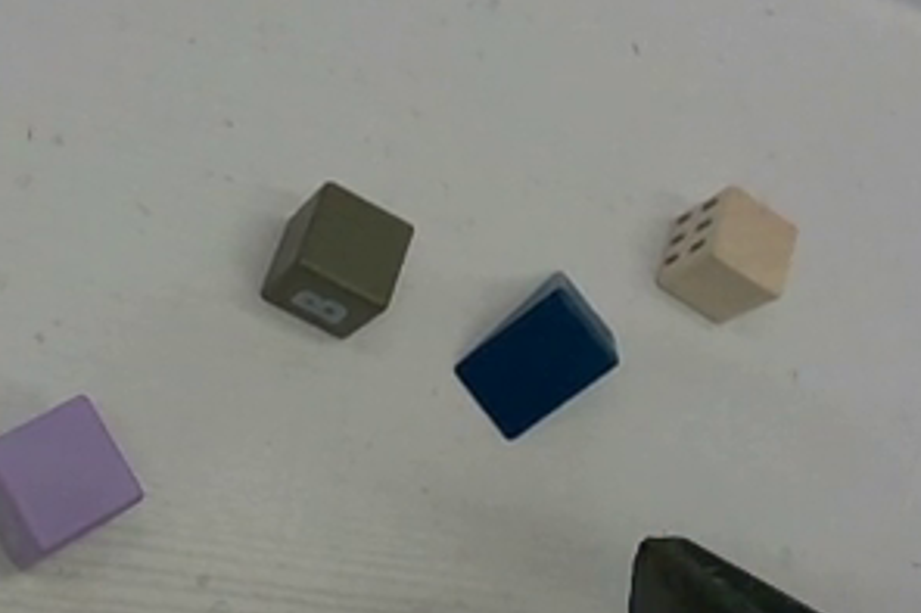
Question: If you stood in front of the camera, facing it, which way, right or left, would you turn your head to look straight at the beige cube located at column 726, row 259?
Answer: Left

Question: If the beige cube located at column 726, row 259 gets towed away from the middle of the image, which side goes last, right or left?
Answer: Left

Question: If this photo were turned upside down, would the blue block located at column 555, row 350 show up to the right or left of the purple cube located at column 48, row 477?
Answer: Left

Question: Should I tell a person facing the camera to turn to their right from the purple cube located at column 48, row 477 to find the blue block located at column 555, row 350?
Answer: No

